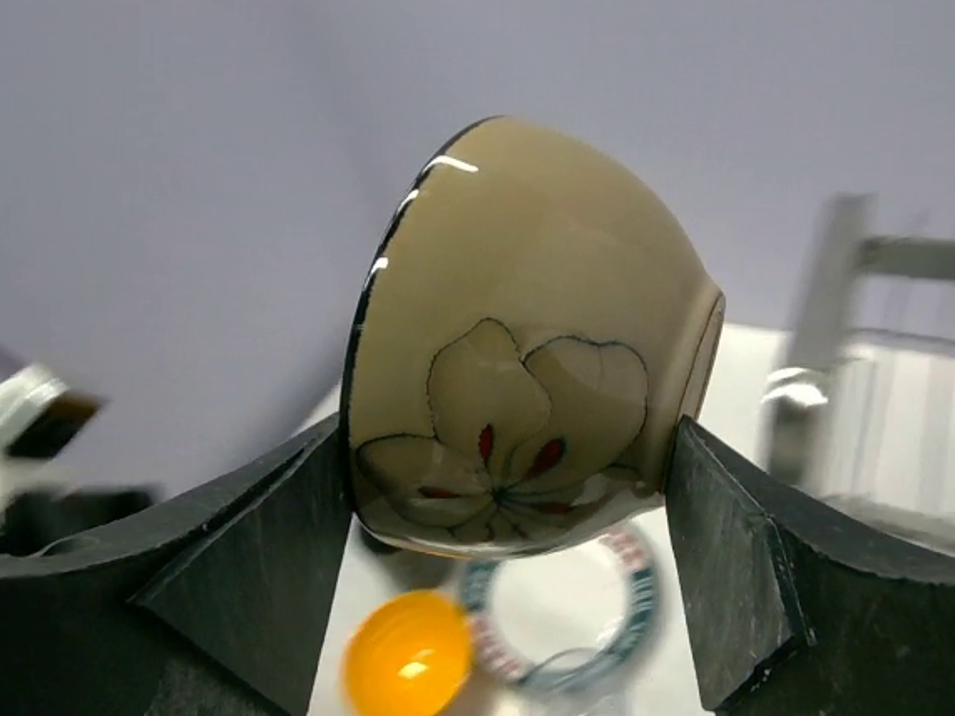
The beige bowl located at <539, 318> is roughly 0.073 m across.
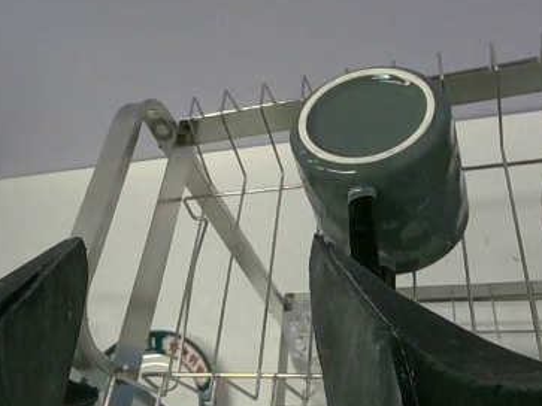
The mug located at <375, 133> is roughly 0.080 m across.
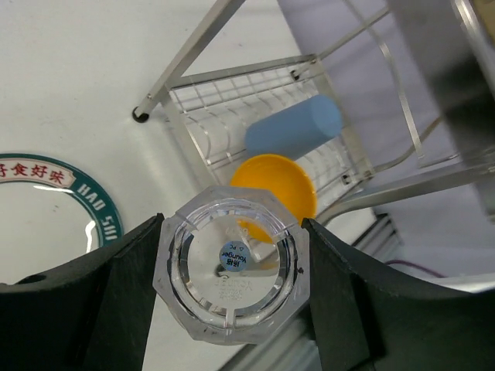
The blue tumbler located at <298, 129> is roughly 0.070 m across.
